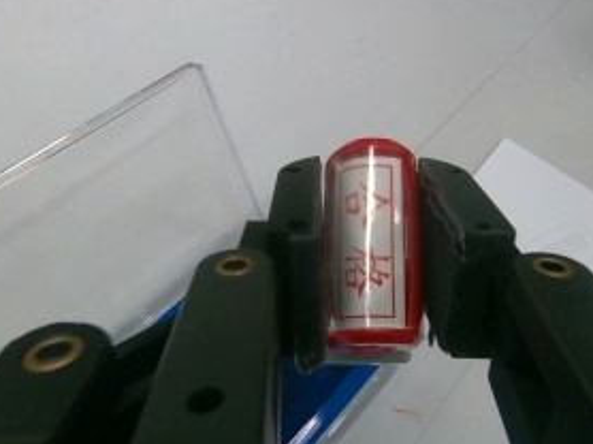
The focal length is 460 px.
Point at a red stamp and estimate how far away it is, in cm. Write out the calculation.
Pixel: (372, 246)
Edge pixels: (372, 139), (372, 355)
Size in the image = 355 - 139 = 216 px
Actual size ≈ 4.8 cm
Depth = focal length * actual size / size in the image = 460 * 4.8 / 216 = 10.2 cm
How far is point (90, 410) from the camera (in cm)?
5.7
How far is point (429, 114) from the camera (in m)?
0.293
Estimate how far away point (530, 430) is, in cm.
7.1
